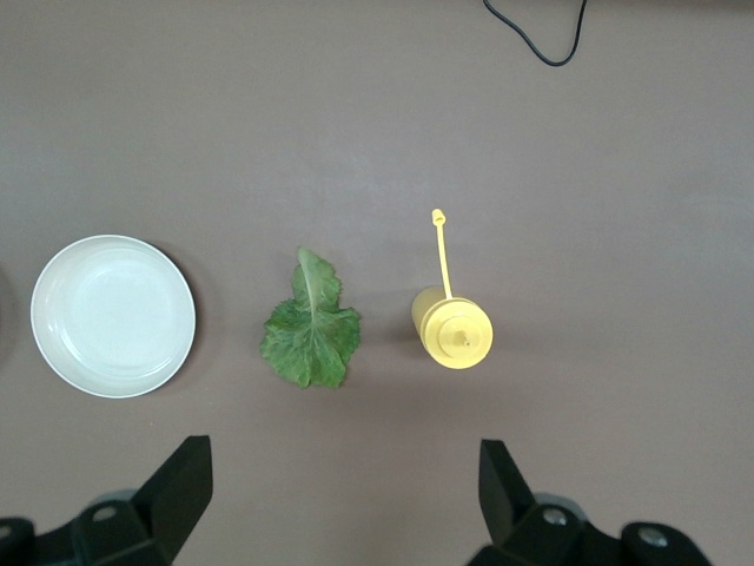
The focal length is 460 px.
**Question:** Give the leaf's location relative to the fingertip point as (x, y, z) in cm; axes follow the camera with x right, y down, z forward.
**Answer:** [-7.1, 0.3, 39.1]

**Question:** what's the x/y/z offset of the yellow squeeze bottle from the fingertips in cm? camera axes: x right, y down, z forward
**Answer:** [7.6, -2.0, 23.9]

